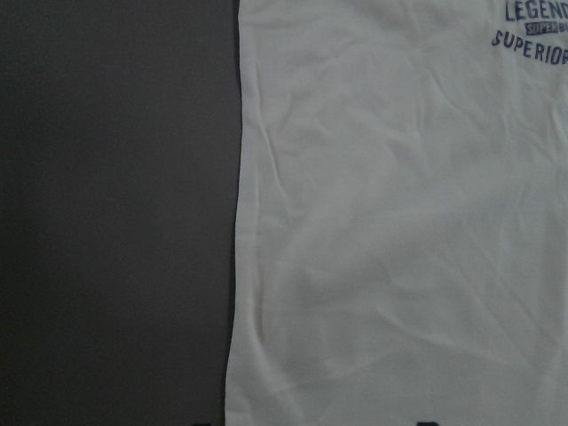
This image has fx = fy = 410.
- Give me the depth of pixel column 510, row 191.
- 22.2 cm
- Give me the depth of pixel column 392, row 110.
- 22.1 cm
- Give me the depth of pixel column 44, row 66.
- 20.3 cm
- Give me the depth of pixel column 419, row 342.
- 20.3 cm
